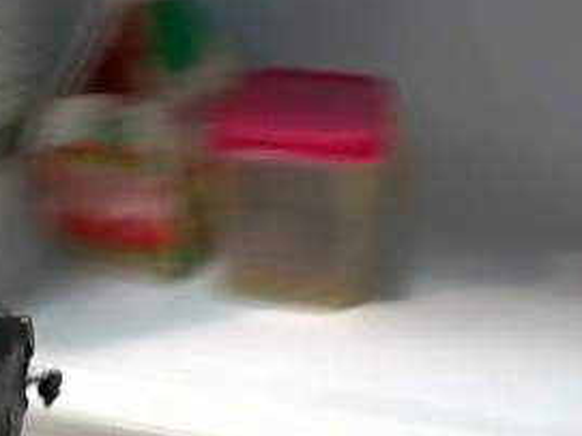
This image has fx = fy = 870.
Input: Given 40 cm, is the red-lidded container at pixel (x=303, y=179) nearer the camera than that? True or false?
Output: True
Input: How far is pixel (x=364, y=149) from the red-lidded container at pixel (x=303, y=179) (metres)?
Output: Straight line: 0.023 m.
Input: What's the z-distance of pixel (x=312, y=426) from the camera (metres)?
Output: Approximately 0.256 m.
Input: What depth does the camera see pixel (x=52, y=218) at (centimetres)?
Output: Maybe 31.5 cm.
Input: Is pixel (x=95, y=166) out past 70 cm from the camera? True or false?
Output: False
